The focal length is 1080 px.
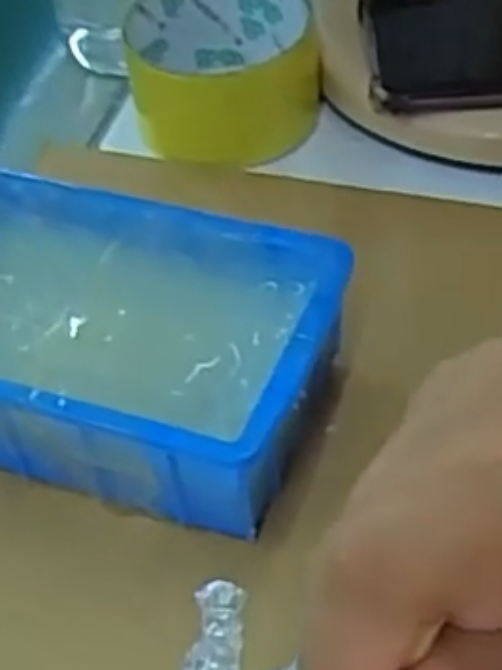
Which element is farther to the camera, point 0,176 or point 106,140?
point 106,140

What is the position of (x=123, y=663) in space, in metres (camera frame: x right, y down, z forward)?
(-0.041, 0.104, 0.334)

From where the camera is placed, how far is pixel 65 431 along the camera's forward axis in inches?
12.76

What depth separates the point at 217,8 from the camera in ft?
1.69

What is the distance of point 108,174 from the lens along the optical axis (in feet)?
1.62

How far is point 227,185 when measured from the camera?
0.48 m

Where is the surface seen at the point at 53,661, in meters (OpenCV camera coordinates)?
(-0.063, 0.103, 0.336)

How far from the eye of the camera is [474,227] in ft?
1.47

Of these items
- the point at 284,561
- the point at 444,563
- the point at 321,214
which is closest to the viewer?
the point at 444,563

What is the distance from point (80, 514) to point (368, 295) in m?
0.18

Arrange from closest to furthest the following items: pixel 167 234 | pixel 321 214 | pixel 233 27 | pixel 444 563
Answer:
1. pixel 444 563
2. pixel 167 234
3. pixel 321 214
4. pixel 233 27

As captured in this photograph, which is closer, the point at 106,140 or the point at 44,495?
the point at 44,495

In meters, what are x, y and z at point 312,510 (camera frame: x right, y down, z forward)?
(0.020, 0.058, 0.351)

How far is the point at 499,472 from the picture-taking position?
0.16 metres

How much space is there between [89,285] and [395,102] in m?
0.16

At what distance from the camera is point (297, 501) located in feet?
1.16

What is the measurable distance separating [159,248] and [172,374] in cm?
4.9

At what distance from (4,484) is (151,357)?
0.215 ft

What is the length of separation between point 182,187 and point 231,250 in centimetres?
12.0

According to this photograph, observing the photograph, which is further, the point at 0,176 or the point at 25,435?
the point at 0,176

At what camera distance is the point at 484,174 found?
18.14 inches

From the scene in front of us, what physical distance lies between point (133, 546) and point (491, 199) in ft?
0.69

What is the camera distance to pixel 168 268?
37.3 cm
